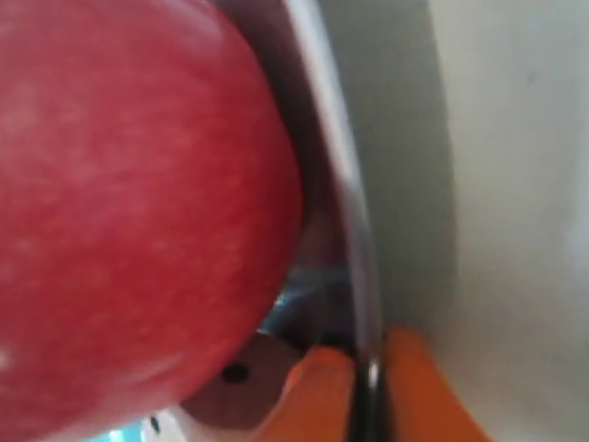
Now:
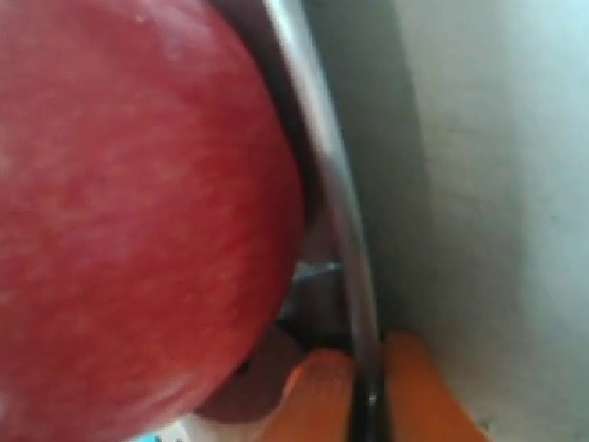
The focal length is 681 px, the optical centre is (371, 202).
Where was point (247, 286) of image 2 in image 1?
moved
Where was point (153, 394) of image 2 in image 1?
moved
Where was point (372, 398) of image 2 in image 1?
on the gripper
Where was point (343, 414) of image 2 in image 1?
on the gripper
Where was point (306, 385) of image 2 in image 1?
on the gripper
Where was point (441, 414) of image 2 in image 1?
on the gripper
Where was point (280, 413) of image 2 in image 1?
on the gripper
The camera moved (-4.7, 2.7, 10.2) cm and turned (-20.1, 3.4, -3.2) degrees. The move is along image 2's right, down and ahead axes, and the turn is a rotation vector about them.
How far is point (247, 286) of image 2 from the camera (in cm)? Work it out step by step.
In image 1: it moved, so can't triangulate
Depth ≈ 9.8 cm
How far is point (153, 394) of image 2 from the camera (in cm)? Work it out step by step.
In image 1: it moved, so can't triangulate
Depth ≈ 9.3 cm
